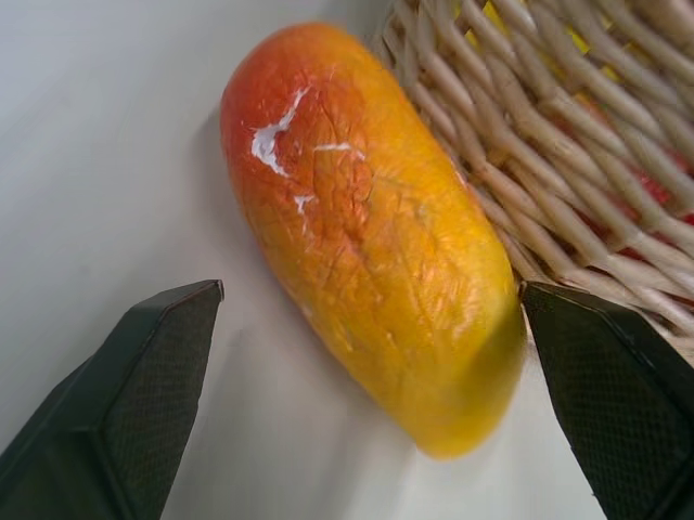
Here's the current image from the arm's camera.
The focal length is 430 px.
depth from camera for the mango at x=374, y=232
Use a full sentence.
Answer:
The photo places the mango at x=374, y=232 at a depth of 0.086 metres.
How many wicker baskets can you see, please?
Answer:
Just one.
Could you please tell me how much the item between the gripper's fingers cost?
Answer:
Sorry, the photo can't show that.
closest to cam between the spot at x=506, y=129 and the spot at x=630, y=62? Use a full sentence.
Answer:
Out of the spot at x=506, y=129 and the spot at x=630, y=62, closest to the camera is the spot at x=630, y=62.
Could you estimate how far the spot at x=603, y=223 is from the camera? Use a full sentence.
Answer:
The distance from the camera to the spot at x=603, y=223 is 0.096 metres.
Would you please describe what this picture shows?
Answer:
A wrinkled, red-to-yellow object resembling an artificial mango lies on a white surface beside a woven basket, with a dark gripper finger on either side.
